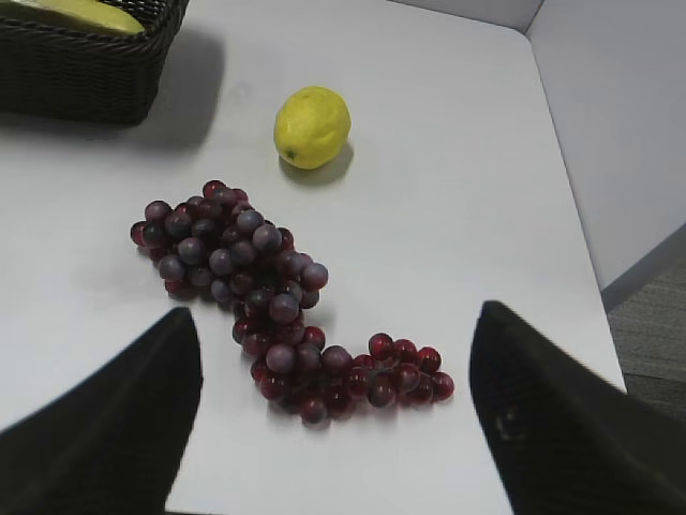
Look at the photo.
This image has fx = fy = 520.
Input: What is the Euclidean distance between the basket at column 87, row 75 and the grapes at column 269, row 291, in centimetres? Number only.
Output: 21.3
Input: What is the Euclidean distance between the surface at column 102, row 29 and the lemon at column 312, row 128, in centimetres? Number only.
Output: 17.1
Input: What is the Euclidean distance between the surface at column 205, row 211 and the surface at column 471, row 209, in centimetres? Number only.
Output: 21.6
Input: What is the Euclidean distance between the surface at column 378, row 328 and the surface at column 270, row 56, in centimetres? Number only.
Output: 31.0
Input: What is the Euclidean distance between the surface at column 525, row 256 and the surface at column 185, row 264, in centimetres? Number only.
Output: 25.5
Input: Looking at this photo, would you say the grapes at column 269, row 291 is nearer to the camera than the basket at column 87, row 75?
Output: yes
